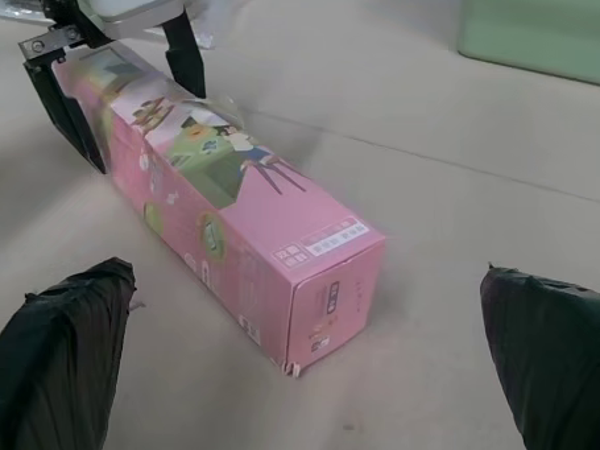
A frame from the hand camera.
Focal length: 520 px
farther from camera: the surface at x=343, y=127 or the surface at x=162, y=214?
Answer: The surface at x=343, y=127.
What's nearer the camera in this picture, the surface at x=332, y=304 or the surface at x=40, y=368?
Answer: The surface at x=40, y=368.
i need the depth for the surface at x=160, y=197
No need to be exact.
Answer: About 26 centimetres.
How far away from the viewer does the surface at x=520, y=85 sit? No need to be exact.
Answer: About 48 centimetres.
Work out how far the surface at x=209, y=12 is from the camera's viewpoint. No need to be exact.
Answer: About 56 centimetres.
